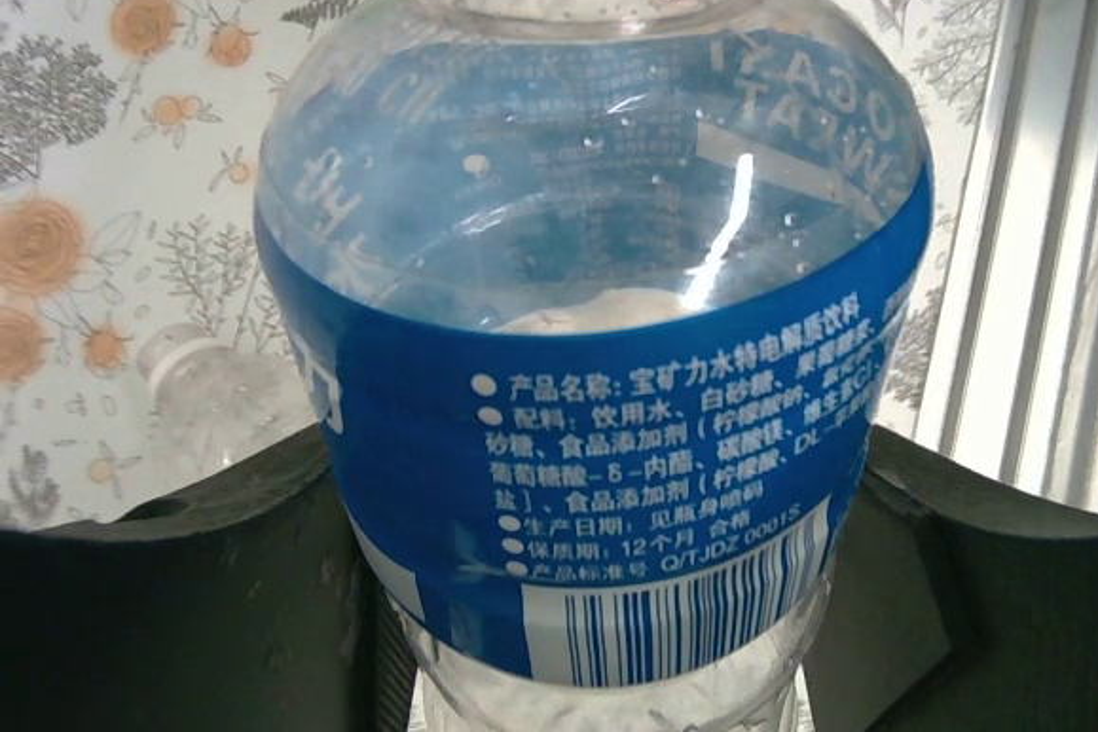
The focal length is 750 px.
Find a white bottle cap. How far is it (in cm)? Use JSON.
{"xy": [171, 344], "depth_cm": 27.7}
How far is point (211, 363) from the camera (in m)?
0.29
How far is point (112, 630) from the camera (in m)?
0.03
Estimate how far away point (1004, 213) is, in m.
0.33
